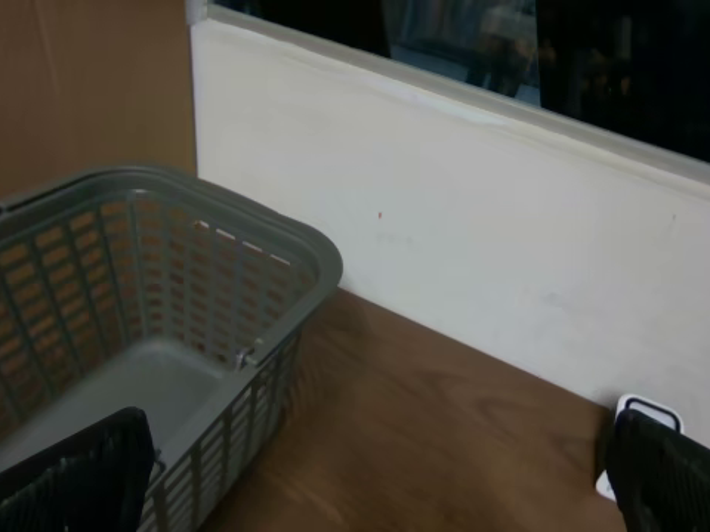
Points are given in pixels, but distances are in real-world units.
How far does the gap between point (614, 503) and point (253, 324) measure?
51.5 cm

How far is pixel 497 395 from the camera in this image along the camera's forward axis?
0.713m

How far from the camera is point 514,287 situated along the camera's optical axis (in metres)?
0.691

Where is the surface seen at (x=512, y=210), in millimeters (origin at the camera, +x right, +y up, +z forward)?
(210, 74, 631)

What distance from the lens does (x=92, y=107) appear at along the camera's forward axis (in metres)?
0.617

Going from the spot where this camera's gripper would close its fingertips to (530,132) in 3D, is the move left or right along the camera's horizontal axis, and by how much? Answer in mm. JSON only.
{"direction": "right", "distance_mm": 208}

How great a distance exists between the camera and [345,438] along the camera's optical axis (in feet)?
2.042

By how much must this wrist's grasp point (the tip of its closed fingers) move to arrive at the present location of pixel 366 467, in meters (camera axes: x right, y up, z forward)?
(0.011, -0.216, 0.498)

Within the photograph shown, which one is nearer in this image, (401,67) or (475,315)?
(401,67)

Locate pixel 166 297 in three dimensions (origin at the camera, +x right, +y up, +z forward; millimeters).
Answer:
(-242, -41, 629)

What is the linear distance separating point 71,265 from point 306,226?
0.261 metres

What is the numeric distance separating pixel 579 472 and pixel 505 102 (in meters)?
0.499

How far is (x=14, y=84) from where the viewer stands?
0.523 m

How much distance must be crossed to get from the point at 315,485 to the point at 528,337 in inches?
15.01

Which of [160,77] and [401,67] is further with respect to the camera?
[160,77]

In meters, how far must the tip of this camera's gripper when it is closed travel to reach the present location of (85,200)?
0.508

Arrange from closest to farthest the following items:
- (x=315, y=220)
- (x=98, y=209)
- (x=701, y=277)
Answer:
(x=98, y=209), (x=701, y=277), (x=315, y=220)

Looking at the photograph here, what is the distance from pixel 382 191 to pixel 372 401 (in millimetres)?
302

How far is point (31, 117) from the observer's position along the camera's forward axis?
552 mm

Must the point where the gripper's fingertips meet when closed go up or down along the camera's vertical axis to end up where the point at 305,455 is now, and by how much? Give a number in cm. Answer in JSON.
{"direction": "down", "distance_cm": 20.1}

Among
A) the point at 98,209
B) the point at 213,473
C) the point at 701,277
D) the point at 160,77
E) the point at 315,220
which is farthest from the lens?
the point at 315,220

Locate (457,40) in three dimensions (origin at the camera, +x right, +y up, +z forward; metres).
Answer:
(0.132, 0.289, 0.608)

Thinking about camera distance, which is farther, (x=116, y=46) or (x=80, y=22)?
(x=116, y=46)

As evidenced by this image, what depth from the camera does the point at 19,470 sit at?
0.230 ft

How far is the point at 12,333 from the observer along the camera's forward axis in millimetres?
486

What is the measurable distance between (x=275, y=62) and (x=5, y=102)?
1.064ft

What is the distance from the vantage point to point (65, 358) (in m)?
0.566
